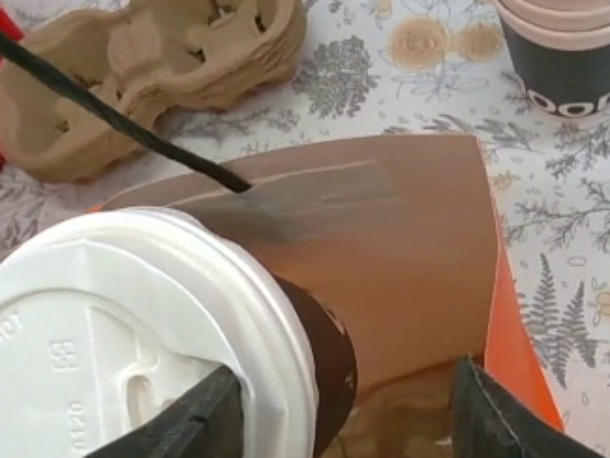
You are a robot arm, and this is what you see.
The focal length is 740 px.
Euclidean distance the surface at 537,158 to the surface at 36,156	0.313 m
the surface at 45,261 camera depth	0.154 m
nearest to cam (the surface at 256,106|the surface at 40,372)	The surface at 40,372
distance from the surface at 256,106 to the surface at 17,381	0.383 m
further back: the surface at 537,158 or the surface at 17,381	The surface at 537,158
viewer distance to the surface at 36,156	0.484 m
